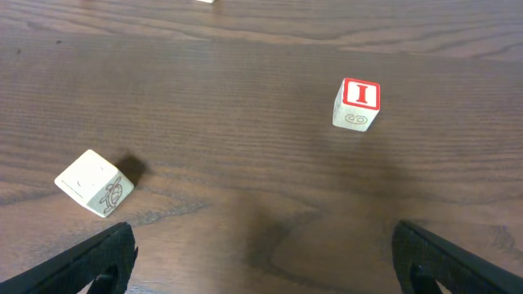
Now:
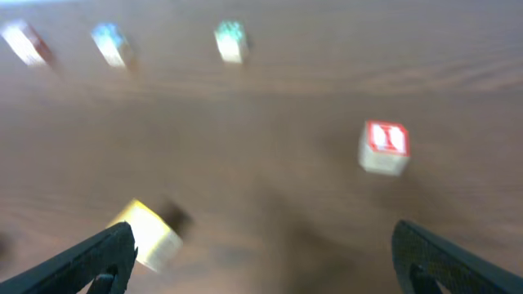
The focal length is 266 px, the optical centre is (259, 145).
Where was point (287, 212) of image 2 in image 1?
[249, 164]
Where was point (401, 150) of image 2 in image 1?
[373, 105]
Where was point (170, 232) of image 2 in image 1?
[121, 177]
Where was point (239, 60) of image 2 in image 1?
[209, 1]
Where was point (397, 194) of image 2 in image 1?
[363, 152]
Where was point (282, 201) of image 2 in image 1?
[245, 153]
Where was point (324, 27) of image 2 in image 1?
out of view
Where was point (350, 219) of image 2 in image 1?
[313, 174]
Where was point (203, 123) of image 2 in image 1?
[167, 68]
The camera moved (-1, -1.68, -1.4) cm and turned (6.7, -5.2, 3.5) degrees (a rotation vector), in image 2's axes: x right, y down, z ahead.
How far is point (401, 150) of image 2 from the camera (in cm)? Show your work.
In image 1: (373, 105)
Lens distortion: small
Corrected for the turn = (373, 105) rotated by (-6.7, 5.2, -3.5) degrees = (399, 128)
Disparity in y = 128 - 150 = -22 px
Pixels from centre = 128 - 145 = -17 px
Depth = (focal length × move down - pixels from centre × move ahead) / disparity = (266 × (-1.68) - (-17) × (-1.4)) / (-22) = (-446.88 - 23.8) / (-22) = -470.68 / (-22) = 21.4 cm
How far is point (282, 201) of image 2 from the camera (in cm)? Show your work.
In image 1: (245, 153)
Lens distortion: small
Corrected for the turn = (245, 153) rotated by (-6.7, 5.2, -3.5) degrees = (271, 184)
Disparity in y = 184 - 201 = -17 px
Pixels from centre = 184 - 145 = 39 px
Depth = (focal length × move down - pixels from centre × move ahead) / disparity = (266 × (-1.68) - 39 × (-1.4)) / (-17) = (-446.88 - (-54.6)) / (-17) = -392.28 / (-17) = 23.1 cm
